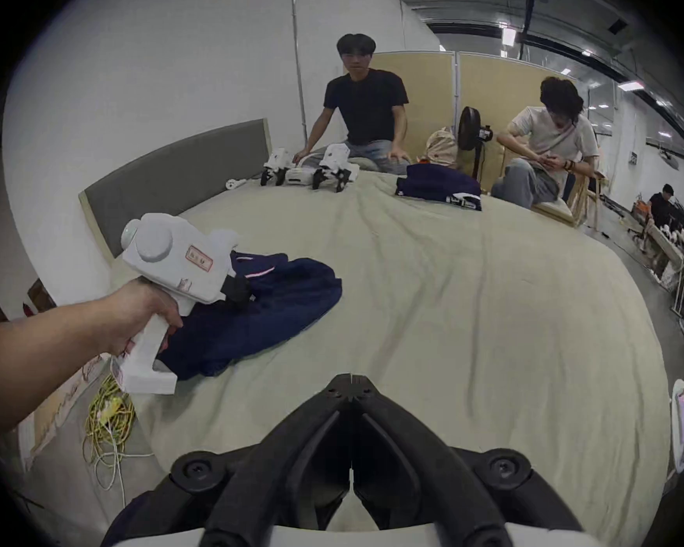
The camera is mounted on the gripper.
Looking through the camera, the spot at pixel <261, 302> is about 344 mm away.
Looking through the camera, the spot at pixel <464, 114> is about 1186 mm away.
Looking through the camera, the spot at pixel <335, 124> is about 1777 mm away.
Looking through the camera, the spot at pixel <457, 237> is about 497 mm away.
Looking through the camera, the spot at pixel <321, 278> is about 375 mm away.
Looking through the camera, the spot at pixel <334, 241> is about 515 mm away.
